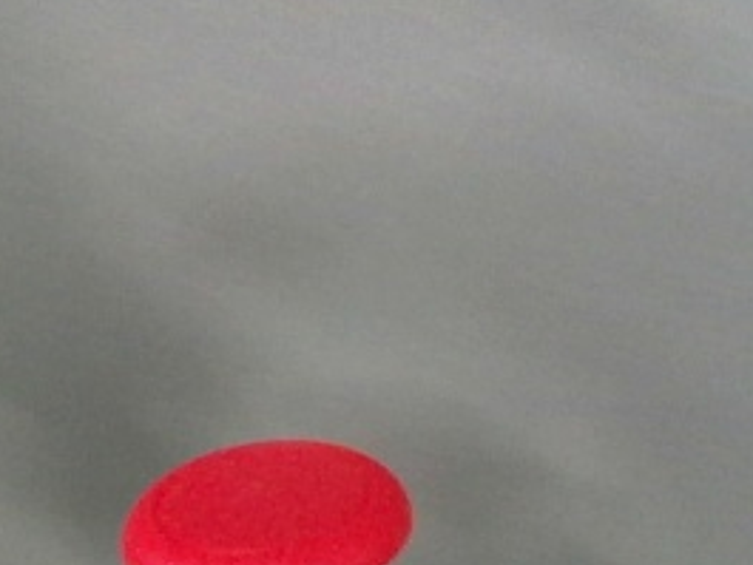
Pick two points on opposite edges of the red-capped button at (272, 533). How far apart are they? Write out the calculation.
Physical size ≈ 3.7 cm
Edge pixels: (123, 533), (407, 533)
Apparent size = 407 - 123 = 284 px
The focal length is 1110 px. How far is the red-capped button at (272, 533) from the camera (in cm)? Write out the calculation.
Depth = focal length * physical size / apparent size = 1110 * 3.7 / 284 = 14.5 cm
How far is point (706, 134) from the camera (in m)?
0.204
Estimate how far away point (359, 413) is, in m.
0.234
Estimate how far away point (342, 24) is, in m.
0.205
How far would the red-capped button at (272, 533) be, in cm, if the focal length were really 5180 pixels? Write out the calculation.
Depth = focal length * physical size / apparent size = 5180 * 3.7 / 284 = 67.5 cm
